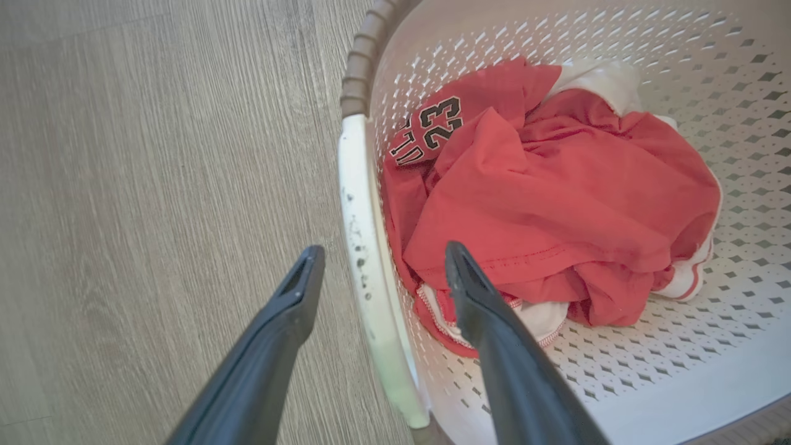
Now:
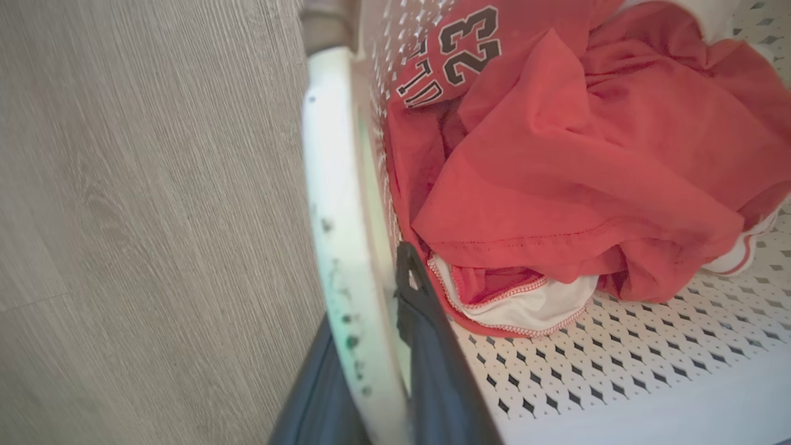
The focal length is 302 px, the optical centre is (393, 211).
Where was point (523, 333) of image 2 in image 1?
out of view
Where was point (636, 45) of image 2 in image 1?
moved
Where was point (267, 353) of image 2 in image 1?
out of view
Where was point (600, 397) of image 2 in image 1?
out of view
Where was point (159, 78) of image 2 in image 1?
[185, 173]
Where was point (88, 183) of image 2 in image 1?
[89, 289]
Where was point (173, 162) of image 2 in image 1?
[190, 268]
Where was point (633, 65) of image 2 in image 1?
moved
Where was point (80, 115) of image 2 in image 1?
[91, 210]
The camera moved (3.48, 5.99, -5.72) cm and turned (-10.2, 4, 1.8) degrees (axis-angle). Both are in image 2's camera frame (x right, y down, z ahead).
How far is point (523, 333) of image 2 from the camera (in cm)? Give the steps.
Match in image 1: out of view, so can't triangulate
Depth ≈ 17.4 cm
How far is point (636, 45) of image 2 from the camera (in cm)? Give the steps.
Match in image 1: it moved, so can't triangulate
Depth ≈ 15.0 cm
